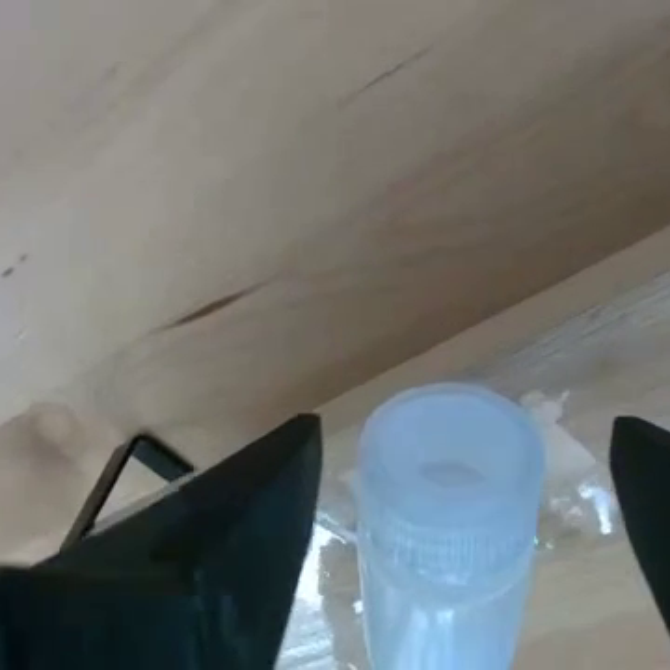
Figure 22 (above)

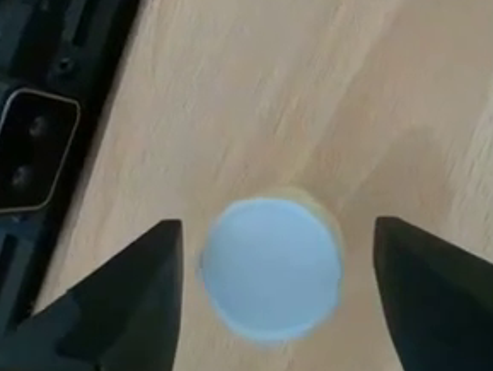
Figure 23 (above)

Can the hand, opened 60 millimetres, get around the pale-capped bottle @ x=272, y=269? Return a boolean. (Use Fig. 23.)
true
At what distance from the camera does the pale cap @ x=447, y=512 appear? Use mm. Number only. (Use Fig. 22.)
98
